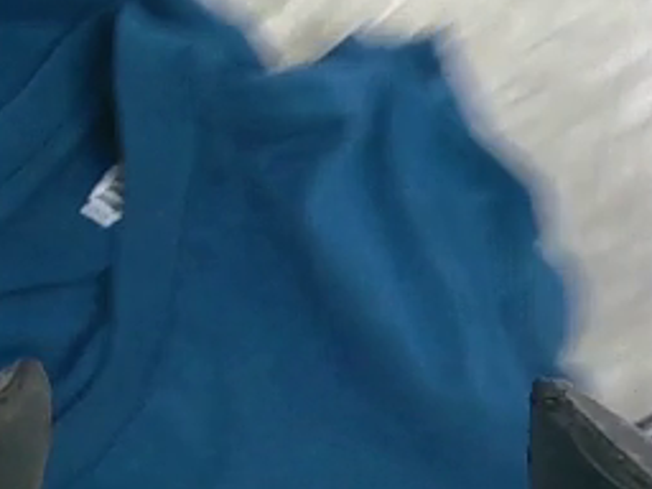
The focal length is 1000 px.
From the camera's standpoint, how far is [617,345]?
58.7 cm

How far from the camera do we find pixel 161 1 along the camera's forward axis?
308 mm

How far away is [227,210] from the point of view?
0.317m

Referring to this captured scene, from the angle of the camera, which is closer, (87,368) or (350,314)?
(87,368)

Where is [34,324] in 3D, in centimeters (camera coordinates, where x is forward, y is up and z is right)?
(27.7, -2.2, -8.1)

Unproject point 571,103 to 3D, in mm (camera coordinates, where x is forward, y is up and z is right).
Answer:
(560, 79, 137)

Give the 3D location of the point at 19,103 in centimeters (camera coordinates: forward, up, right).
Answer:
(28.3, 4.0, -8.7)

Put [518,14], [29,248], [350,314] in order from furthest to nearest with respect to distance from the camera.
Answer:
1. [518,14]
2. [350,314]
3. [29,248]

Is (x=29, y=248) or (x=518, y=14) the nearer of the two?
(x=29, y=248)

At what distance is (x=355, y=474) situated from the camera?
1.136 ft

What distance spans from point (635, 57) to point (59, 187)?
446mm

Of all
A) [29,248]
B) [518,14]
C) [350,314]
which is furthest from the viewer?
[518,14]

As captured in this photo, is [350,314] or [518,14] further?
[518,14]

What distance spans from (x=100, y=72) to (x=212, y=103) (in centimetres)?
3.5

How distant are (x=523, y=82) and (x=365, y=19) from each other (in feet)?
0.427

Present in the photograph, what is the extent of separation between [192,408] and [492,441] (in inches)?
4.52

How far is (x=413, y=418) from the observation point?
1.144ft

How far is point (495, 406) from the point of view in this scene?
0.364 metres

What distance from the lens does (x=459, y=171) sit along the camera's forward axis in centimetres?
36.9

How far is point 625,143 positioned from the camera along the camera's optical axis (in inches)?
23.98

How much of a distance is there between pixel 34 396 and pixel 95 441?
0.145m

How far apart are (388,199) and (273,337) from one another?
0.198 feet

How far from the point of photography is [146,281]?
303mm
